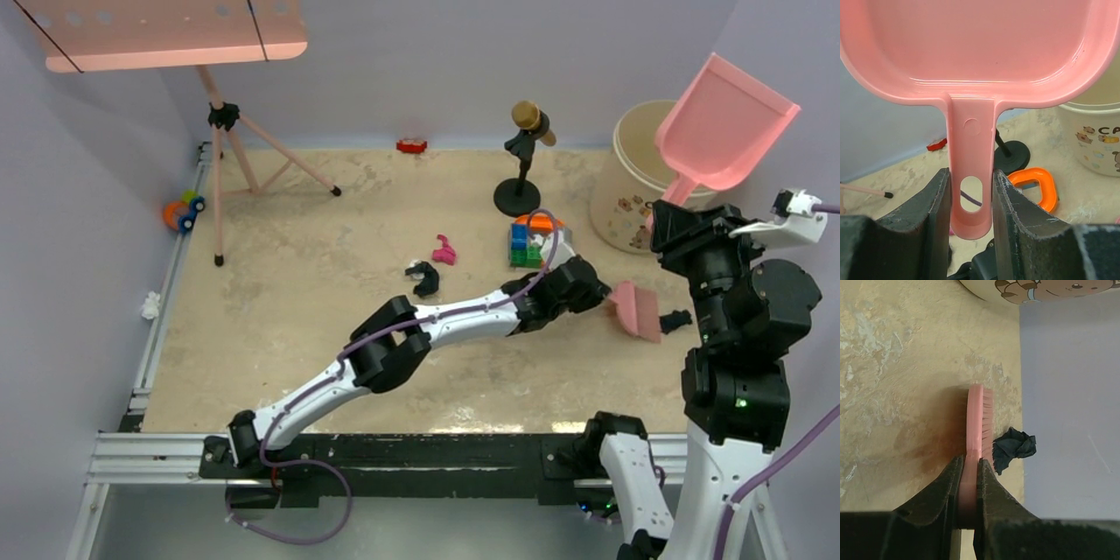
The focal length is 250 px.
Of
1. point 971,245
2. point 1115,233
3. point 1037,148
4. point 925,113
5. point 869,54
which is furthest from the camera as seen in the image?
point 925,113

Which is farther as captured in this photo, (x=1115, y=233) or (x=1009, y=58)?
(x=1009, y=58)

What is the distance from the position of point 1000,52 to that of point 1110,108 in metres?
0.29

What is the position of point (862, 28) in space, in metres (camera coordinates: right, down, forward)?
(-0.063, -0.060, 0.135)

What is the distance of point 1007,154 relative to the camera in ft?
2.25

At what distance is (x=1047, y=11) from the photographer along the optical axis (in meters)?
0.14

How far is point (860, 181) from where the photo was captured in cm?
97.0

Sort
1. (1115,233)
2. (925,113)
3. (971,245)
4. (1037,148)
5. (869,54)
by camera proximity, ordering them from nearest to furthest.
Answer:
(1115,233)
(971,245)
(869,54)
(1037,148)
(925,113)

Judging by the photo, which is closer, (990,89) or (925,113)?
(990,89)

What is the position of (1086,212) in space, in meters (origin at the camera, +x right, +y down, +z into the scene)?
(0.224, 0.151, 0.531)

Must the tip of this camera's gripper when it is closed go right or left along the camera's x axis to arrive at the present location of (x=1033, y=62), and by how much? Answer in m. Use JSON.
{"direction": "right", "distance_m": 0.036}

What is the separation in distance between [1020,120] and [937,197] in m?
0.70

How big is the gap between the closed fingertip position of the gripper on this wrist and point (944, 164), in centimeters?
67.7

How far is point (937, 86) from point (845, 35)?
5.2cm

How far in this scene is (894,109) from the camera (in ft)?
2.63

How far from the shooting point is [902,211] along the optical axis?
3.32 inches

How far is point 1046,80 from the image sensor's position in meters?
0.15

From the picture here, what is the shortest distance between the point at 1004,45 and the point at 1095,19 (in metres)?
0.05

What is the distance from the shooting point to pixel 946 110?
130 millimetres

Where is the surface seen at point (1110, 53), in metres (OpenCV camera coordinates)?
(0.063, -0.041, 0.123)

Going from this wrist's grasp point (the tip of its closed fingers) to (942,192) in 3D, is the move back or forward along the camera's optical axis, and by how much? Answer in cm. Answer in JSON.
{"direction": "back", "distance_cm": 3.9}

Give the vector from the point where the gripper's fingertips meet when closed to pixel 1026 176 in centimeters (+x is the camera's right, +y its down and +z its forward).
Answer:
(11.5, 5.9, 45.8)

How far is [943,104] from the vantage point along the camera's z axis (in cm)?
12.9

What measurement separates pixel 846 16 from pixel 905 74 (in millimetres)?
40

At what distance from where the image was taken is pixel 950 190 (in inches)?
5.06

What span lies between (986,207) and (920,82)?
0.09 meters

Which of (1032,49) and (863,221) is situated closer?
(863,221)
